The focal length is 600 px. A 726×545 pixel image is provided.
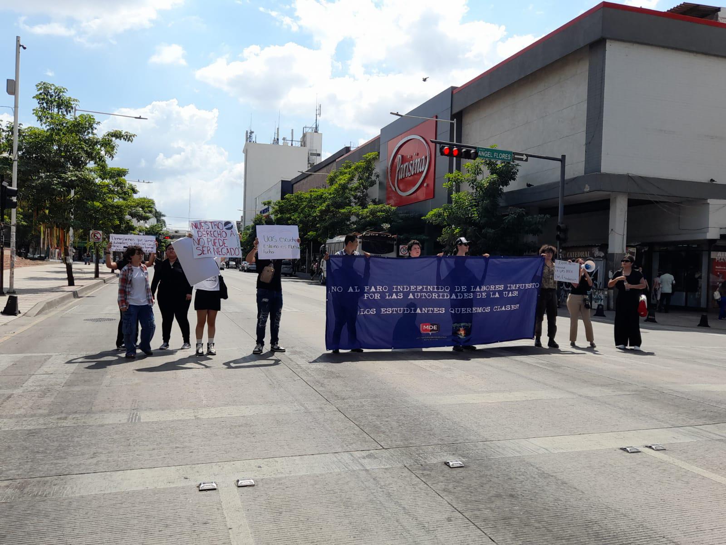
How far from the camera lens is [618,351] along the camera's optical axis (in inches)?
454

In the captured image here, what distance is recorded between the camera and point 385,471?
14.5 feet

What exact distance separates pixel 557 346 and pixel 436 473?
7645mm

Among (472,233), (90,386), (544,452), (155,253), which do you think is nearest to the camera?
(544,452)

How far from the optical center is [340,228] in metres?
48.1

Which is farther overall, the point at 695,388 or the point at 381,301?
the point at 381,301

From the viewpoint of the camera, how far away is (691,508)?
3.83 m

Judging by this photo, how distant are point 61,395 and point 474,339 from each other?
6685mm

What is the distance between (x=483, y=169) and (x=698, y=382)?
26.3 m

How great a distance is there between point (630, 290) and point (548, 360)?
9.64ft

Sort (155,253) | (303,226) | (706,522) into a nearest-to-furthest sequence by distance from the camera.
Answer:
(706,522)
(155,253)
(303,226)

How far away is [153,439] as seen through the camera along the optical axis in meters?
5.09

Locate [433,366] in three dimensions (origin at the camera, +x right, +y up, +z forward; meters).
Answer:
(1.05, -1.39, 8.99)

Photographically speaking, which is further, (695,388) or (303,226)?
(303,226)

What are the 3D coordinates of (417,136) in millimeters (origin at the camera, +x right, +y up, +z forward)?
(3834, 9578, 42781)

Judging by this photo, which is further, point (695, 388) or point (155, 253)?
point (155, 253)

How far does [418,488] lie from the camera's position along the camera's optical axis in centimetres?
409

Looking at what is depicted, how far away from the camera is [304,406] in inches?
249

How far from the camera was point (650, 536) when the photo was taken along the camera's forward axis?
11.3 feet

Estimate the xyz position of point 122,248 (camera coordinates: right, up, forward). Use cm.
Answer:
(-748, 74, 1880)

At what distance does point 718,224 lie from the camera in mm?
24891

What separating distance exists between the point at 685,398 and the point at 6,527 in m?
6.95

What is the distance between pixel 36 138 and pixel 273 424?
879 inches
